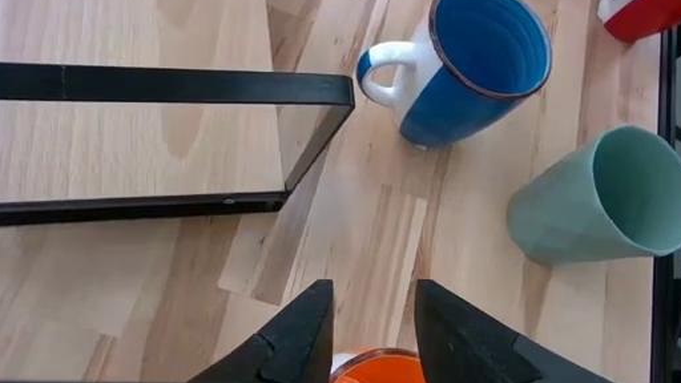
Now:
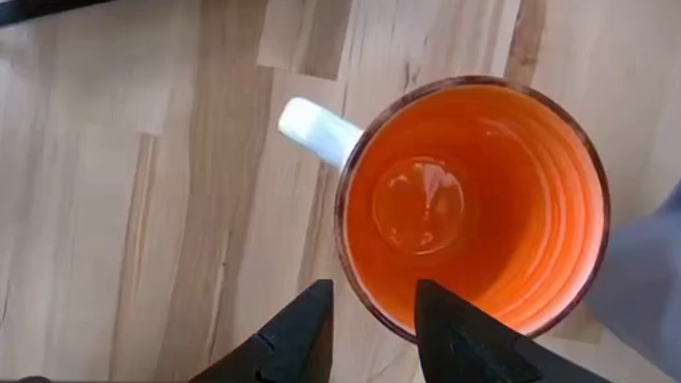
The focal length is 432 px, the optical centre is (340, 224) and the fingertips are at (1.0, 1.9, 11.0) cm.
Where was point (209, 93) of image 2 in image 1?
[172, 304]
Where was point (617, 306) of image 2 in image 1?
out of view
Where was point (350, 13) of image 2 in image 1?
[295, 258]
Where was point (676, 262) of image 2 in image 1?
out of view
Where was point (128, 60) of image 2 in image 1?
[104, 270]
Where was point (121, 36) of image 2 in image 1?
[103, 250]
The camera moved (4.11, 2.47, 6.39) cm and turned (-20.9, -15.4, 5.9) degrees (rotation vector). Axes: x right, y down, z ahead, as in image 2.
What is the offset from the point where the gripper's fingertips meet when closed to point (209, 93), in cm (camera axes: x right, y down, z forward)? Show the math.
In image 1: (172, 304)
Lens distortion: small
Without the rotation = (172, 304) rotated by (20.9, 15.4, -5.9) degrees = (298, 154)
Parallax in x = 298 - 209 = 89 px
Pixels from centre = 298 - 340 = -42 px
Depth = (focal length × move right - pixels from centre × move ahead) / parallax = (432 × 4.11 - (-42) × 6.39) / 89 = (1775.52 - (-268.38)) / 89 = 2043.9 / 89 = 23.0 cm
Right of the camera = (x - centre x) × depth / focal length = (209 - 340) × 23.0 / 432 = -7.0 cm
Down from the camera = (y - centre y) × depth / focal length = (93 - 224) × 23.0 / 432 = -7.0 cm
Offset = (right, down, depth) - fingertips = (-7.0, -7.0, 23.0) - (1.0, 1.9, 11.0) = (-8.0, -8.9, 12.0) cm
Would closing now pinch that exact spot? no
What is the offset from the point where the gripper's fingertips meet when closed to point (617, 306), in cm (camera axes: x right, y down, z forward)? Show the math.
In image 1: out of view, so can't triangulate
Depth ≈ 20.8 cm
Right of the camera ≈ 13.5 cm
Down from the camera ≈ 4.0 cm
Offset = (right, down, depth) - fingertips = (13.5, 4.0, 20.8) - (1.0, 1.9, 11.0) = (12.5, 2.1, 9.8) cm
Would closing now pinch that exact spot? no
